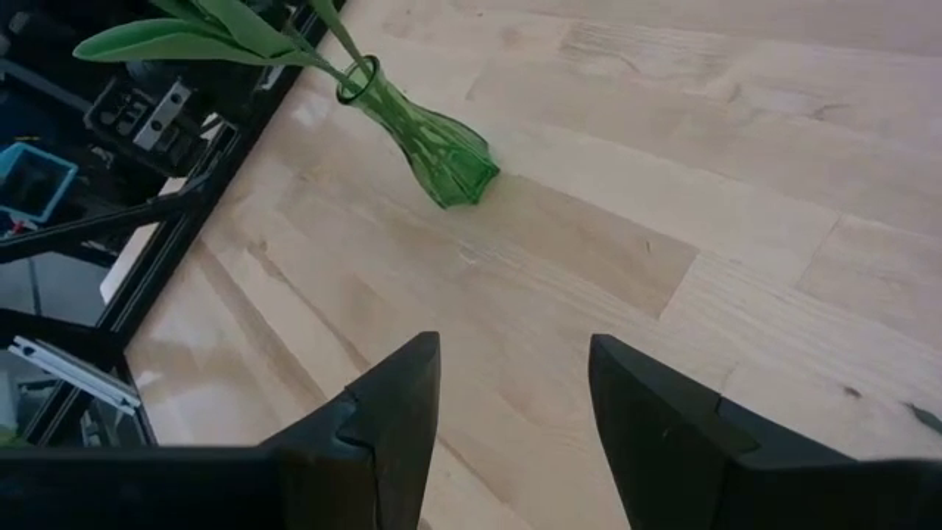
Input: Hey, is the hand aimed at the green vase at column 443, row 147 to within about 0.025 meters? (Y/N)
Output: N.
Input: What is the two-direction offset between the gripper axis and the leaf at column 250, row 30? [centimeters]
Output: Left 13.1 centimeters; up 8.7 centimeters.
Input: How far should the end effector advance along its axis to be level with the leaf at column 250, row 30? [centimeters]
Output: 18.8 centimeters.
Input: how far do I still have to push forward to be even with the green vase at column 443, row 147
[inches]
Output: 9.8 inches.
